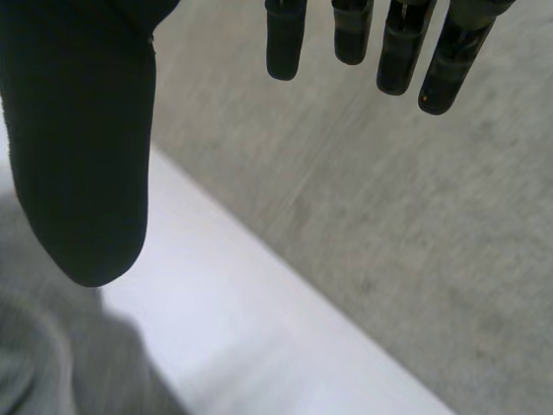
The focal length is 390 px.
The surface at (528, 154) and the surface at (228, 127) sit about 54 cm from each other.
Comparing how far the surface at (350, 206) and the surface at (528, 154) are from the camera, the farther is the surface at (350, 206).
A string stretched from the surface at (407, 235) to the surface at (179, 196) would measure 42 cm.
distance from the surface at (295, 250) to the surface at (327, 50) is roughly 38 cm
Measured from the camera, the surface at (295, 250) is 76 cm away.
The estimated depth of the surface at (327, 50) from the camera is 70 cm.
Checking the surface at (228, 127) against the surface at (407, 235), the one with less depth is the surface at (407, 235).
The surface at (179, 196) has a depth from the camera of 74 cm.
